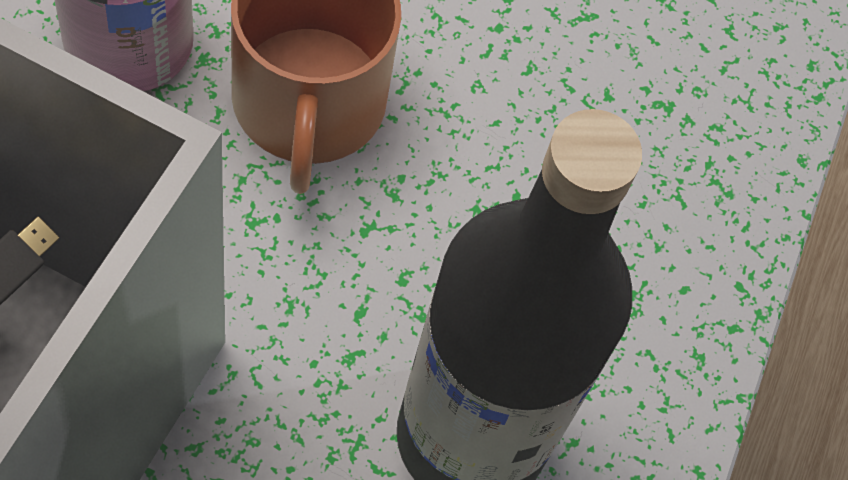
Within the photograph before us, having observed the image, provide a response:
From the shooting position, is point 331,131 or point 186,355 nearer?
point 186,355

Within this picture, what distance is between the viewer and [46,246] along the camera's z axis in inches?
25.66

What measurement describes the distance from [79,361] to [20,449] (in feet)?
0.122

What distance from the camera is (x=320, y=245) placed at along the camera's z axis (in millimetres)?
827

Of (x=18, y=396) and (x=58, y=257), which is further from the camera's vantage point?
(x=58, y=257)

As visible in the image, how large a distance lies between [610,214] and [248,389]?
30.3 cm

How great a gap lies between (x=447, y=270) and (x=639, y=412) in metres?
0.226

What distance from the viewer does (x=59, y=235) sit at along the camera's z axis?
756 mm

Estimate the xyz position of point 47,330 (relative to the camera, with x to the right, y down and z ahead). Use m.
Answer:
(-0.184, 0.044, 0.790)

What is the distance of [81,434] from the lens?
2.044 feet

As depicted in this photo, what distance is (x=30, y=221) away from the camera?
2.490 ft

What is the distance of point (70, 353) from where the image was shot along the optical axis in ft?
1.834

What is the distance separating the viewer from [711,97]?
2.917 ft

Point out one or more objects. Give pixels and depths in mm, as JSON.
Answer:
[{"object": "mug", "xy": [312, 53], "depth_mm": 869}, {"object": "bottle", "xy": [524, 314], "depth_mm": 589}]

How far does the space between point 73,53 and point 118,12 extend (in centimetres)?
6.5

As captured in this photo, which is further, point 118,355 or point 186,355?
point 186,355

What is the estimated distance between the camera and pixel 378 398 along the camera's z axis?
79.6cm

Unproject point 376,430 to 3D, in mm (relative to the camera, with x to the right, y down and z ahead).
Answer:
(-23, 93, 789)
